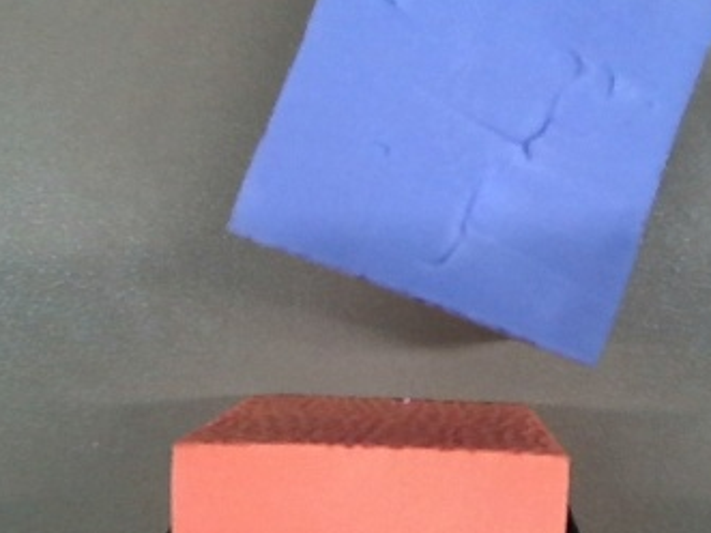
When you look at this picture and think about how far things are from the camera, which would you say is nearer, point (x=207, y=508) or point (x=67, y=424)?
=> Point (x=207, y=508).
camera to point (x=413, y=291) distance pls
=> 4.9 inches.
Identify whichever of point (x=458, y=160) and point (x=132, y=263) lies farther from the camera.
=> Point (x=132, y=263).
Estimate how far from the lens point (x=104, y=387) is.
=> 7.4 inches.
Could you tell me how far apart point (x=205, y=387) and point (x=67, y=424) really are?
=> 1.2 inches.
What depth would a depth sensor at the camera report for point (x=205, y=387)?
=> 7.3 inches.
